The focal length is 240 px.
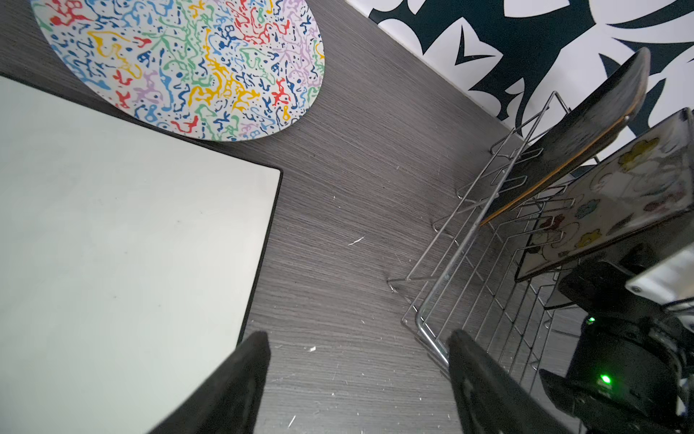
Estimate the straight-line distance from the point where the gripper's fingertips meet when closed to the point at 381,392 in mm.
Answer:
226

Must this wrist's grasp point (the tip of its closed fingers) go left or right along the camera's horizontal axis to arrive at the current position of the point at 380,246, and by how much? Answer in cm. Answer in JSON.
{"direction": "right", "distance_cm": 3.2}

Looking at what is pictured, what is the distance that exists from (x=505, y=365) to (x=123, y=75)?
0.56 m

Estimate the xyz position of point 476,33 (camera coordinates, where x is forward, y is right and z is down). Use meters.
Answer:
(0.415, 0.206, -0.279)

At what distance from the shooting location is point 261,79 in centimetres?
27.6

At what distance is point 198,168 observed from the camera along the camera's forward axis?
0.23 m

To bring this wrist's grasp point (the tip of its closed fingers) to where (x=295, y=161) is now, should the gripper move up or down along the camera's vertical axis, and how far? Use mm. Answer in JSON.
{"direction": "up", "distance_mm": 101}

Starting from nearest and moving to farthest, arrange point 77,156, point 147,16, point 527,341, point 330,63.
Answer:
point 77,156 < point 147,16 < point 330,63 < point 527,341

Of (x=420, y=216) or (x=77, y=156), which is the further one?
(x=420, y=216)

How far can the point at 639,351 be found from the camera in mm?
184

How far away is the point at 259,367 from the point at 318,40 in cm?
34.4

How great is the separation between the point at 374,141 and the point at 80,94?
0.29 metres

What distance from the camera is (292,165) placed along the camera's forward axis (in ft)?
0.91

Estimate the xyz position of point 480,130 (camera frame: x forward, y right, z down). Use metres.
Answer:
(0.471, 0.242, -0.141)

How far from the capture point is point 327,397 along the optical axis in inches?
9.55

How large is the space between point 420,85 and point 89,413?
50.7 centimetres

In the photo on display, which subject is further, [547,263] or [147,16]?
[547,263]

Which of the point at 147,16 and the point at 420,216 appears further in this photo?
the point at 420,216

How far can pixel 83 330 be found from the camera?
0.17 metres

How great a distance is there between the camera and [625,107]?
21.3cm

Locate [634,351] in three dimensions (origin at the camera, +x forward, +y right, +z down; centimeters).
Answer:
(18.4, 21.2, 10.2)

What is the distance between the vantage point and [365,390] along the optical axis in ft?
0.86

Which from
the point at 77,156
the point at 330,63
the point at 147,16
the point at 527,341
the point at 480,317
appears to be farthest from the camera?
the point at 527,341

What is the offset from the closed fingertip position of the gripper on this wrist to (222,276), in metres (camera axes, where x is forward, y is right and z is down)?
(0.128, -0.121, 0.008)

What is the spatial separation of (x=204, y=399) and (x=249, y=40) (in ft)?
1.07

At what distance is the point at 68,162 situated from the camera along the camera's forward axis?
7.53 inches

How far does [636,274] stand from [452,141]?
0.907 ft
